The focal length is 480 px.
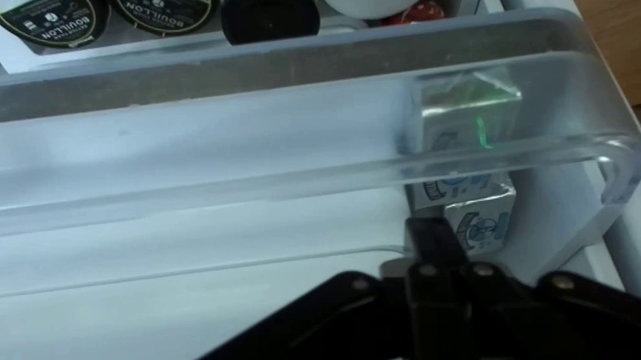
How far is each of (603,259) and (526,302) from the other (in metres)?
0.164

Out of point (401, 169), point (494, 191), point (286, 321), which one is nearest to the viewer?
point (286, 321)

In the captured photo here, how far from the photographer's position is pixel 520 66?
0.186m

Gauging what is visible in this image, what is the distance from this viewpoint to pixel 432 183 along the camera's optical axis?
0.753ft

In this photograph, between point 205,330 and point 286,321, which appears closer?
point 286,321

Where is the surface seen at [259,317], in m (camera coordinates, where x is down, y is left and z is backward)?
(0.059, 0.026, -0.206)

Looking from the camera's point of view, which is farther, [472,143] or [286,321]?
[472,143]

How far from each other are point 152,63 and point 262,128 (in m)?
0.052

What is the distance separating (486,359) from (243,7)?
232 millimetres

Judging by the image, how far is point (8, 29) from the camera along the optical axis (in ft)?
1.035

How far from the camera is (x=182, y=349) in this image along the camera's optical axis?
0.203m

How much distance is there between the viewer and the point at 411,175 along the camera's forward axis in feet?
0.581

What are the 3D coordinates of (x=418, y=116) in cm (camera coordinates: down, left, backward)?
(-2.6, -4.0, -19.3)

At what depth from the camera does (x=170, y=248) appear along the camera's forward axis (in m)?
0.220

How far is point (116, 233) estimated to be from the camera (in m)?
0.224

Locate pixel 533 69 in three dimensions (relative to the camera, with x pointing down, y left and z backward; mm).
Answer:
(-43, -83, -186)

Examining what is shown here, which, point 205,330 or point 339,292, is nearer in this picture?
point 339,292

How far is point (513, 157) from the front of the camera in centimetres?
17.6

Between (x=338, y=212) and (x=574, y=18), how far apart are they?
0.427 feet

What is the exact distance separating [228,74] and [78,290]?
11.9 centimetres

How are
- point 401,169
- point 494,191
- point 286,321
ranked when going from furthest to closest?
point 494,191
point 401,169
point 286,321

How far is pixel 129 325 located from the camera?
20.9cm

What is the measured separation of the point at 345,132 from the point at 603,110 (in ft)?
0.332
